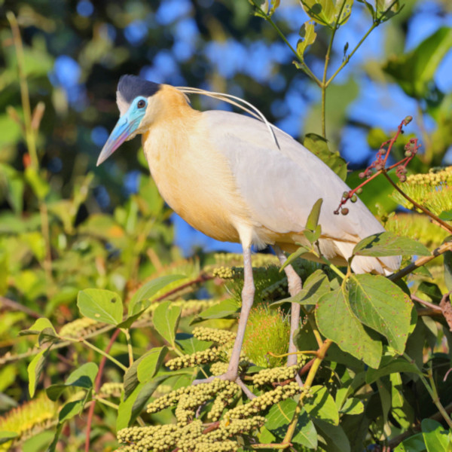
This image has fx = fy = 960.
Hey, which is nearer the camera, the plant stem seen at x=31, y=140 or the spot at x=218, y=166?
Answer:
The spot at x=218, y=166.
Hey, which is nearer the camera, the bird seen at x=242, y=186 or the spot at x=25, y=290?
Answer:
The bird seen at x=242, y=186.
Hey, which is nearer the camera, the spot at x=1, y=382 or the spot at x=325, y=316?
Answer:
The spot at x=325, y=316.
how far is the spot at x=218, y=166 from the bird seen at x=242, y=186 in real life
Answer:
3.4 cm.
